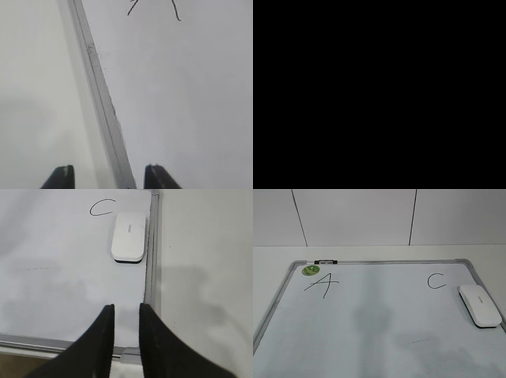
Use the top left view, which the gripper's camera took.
[request] From this vantage point, how far off is the point at x=233, y=111?
Options: 87.3 cm | 43.3 cm
[reply] 43.3 cm
[request] what is distance of the point at x=54, y=33 to the camera
Options: 180.3 cm | 52.1 cm | 96.9 cm | 335.5 cm
[reply] 52.1 cm
[request] Determine whether the point at x=54, y=108 is located at a distance greater than 83 cm from the camera.
Options: Yes | No
[reply] No
[request] What's the camera depth reading for the point at x=215, y=69?
Options: 67.7 cm | 47.4 cm
[reply] 47.4 cm
[request] depth from camera for the point at x=73, y=23
Options: 82.1 cm | 126.1 cm | 53.4 cm | 34.8 cm
[reply] 53.4 cm
[request] Checking: how far is the point at x=128, y=110 from my camera right now?
Options: 43.1 cm | 25.1 cm
[reply] 43.1 cm
